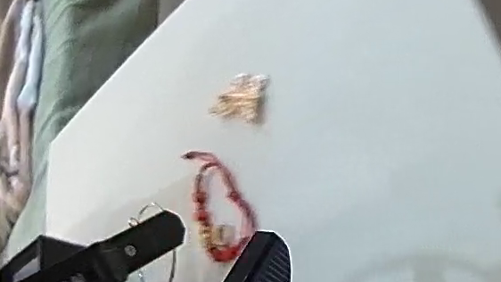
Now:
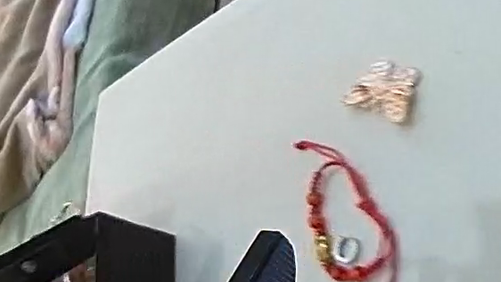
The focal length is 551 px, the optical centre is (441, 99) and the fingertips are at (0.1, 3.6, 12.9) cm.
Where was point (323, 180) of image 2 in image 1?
[204, 181]
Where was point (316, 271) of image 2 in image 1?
[205, 257]
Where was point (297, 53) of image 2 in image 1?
[182, 80]
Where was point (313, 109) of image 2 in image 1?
[194, 124]
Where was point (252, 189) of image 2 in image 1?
[157, 200]
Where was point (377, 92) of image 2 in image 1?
[235, 100]
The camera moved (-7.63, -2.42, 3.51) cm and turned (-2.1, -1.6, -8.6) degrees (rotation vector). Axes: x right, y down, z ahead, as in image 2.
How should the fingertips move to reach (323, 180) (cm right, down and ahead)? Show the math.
Same point in image 1: (204, 181)
Lens distortion: too large to triangulate
Depth by eye ≈ 26.9 cm
Right of the camera ≈ -5.9 cm
Down from the camera ≈ 4.1 cm
From the fingertips = (right, down, depth) - fingertips = (-5.9, 4.1, 26.9) - (0.1, 3.6, 12.9) = (-6.0, 0.5, 14.0) cm
Between the fingers? no
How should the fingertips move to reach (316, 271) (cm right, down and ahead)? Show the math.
Same point in image 1: (205, 257)
Lens distortion: too large to triangulate
Depth by eye ≈ 25.0 cm
Right of the camera ≈ -5.9 cm
Down from the camera ≈ 8.2 cm
From the fingertips = (right, down, depth) - fingertips = (-5.9, 8.2, 25.0) - (0.1, 3.6, 12.9) = (-6.0, 4.6, 12.1) cm
Between the fingers? no
